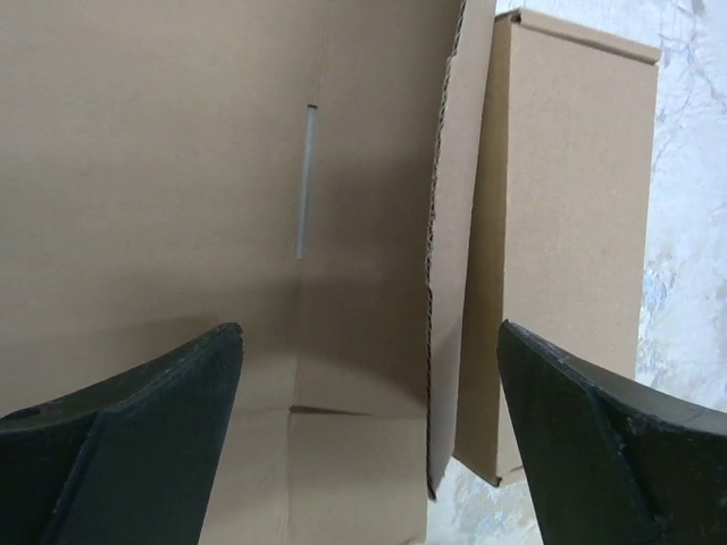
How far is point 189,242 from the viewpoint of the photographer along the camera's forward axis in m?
0.156

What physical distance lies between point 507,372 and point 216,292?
4.12 inches

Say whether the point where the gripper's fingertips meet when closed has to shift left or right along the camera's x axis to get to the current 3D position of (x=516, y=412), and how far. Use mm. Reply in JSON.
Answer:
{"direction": "right", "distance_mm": 43}

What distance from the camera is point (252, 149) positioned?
0.163 metres

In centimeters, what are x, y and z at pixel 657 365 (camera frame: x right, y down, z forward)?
(20.9, 6.3, 32.5)

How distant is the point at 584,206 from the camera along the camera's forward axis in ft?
0.597

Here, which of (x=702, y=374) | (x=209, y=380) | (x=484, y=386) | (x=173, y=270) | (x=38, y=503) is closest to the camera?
(x=38, y=503)

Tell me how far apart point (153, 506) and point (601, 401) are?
0.298ft

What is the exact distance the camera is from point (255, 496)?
18.0 cm

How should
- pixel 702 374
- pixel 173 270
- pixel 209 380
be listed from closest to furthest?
1. pixel 209 380
2. pixel 173 270
3. pixel 702 374

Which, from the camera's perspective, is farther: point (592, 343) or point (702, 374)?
point (702, 374)

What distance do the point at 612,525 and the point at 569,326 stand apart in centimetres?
11.8

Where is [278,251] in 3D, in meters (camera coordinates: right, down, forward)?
(-0.036, -0.011, 0.173)

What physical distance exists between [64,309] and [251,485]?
0.096 meters

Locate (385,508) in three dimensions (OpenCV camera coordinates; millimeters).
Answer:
(5, 93, 181)

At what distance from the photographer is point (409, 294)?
19.7 cm

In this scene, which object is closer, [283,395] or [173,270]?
[173,270]

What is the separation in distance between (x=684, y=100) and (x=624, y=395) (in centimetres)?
30.7

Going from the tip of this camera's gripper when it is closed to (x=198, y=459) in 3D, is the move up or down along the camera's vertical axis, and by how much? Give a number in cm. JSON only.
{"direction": "down", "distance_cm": 2.7}

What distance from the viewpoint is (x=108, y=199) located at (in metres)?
0.142

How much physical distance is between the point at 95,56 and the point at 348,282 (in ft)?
0.377

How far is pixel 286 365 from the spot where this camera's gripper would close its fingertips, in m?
0.048

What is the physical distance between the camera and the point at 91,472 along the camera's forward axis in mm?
70

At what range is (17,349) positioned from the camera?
13.5cm

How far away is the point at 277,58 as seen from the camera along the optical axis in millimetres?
163

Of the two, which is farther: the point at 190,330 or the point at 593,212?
the point at 593,212

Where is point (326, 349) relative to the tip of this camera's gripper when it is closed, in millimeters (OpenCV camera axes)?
(-18, 11, 37)
